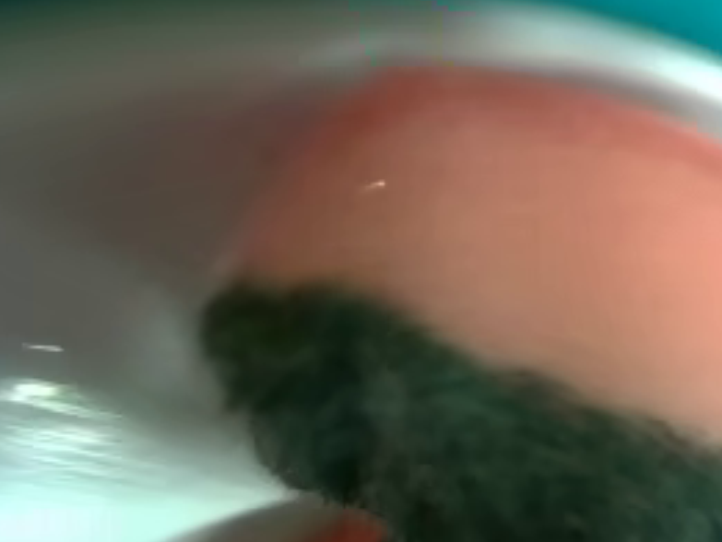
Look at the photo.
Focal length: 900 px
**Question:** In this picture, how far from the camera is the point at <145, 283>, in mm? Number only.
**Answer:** 97

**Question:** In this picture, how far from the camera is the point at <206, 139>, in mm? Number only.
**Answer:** 89

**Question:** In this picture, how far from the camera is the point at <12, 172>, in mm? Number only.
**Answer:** 87

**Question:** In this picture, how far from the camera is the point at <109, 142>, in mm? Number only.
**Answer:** 88

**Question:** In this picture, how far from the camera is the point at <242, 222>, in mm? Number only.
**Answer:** 93

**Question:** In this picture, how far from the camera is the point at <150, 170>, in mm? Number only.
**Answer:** 90

